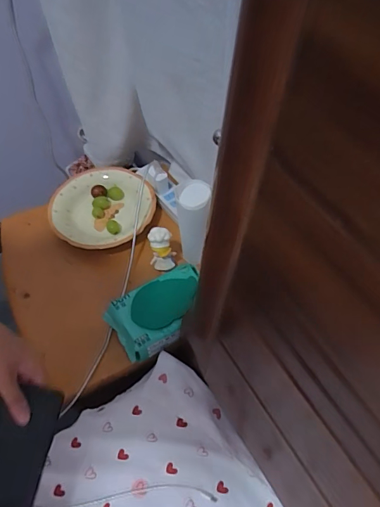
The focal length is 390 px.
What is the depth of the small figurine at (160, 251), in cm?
69.2
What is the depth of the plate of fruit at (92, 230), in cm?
78.1
